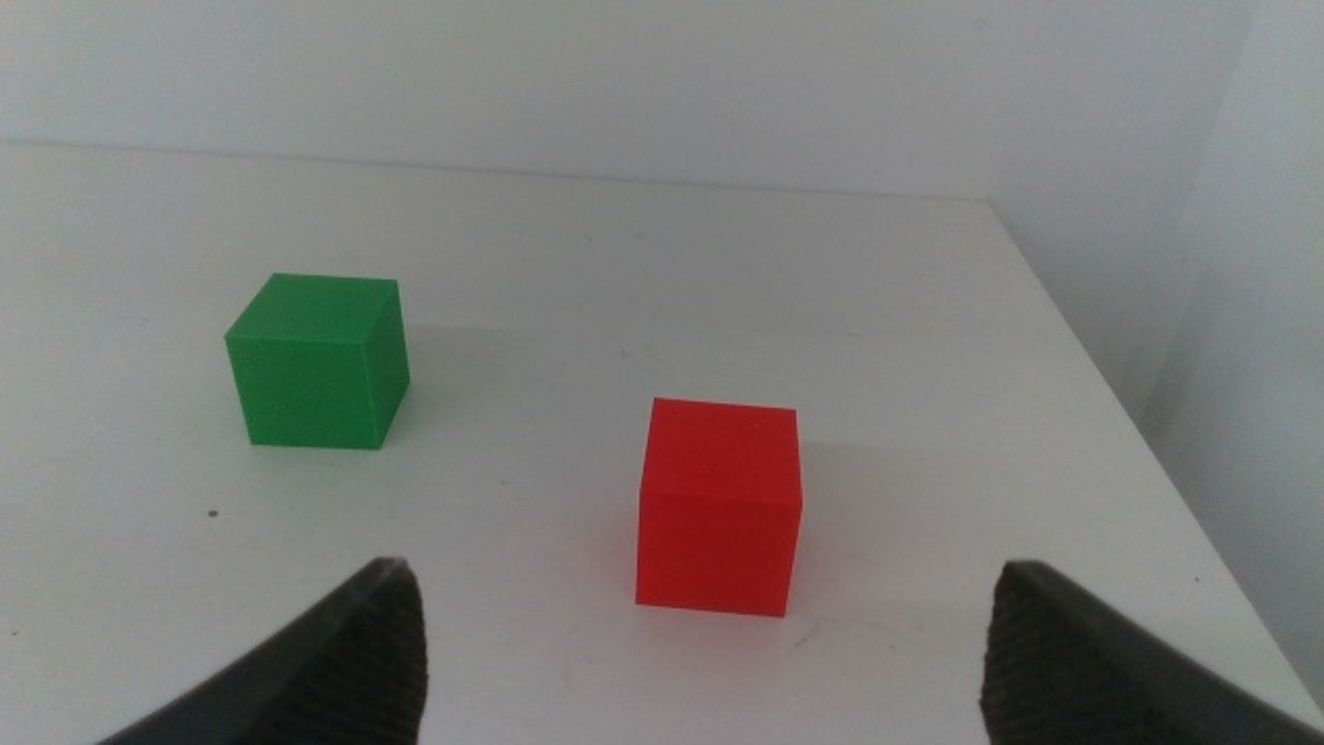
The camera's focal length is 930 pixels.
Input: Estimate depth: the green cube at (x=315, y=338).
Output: About 13.6 in.
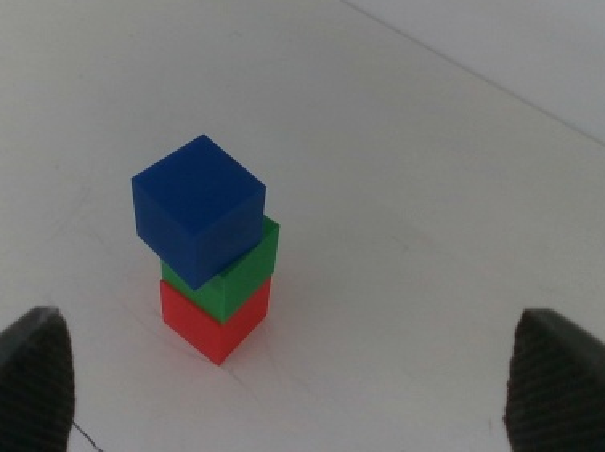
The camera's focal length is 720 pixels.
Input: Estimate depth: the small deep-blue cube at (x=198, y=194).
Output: About 15.2 in.
